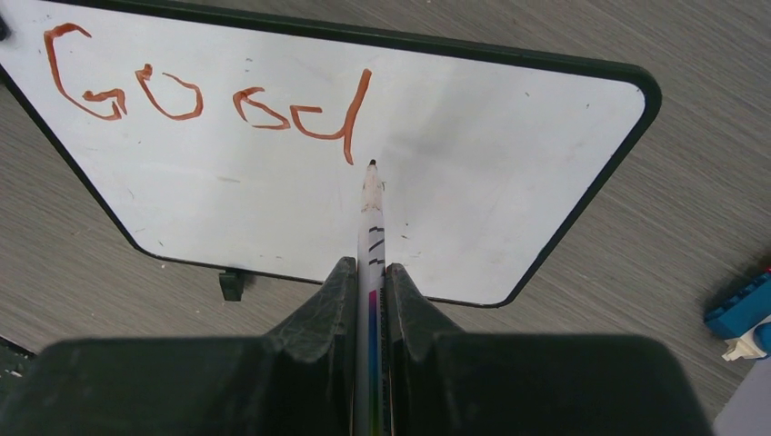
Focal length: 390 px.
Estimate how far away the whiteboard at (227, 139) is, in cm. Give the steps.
Real size ~ 29.1 cm
Edge pixels: (29, 111), (586, 191)
Size in the image = sqrt((586 - 29)**2 + (191 - 111)**2) = 563 px
Distance from the camera = focal length * real size / size in the image = 390 * 29.1 / 563 = 20.2 cm
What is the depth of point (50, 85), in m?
0.188
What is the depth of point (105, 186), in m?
0.248
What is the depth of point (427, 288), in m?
0.301
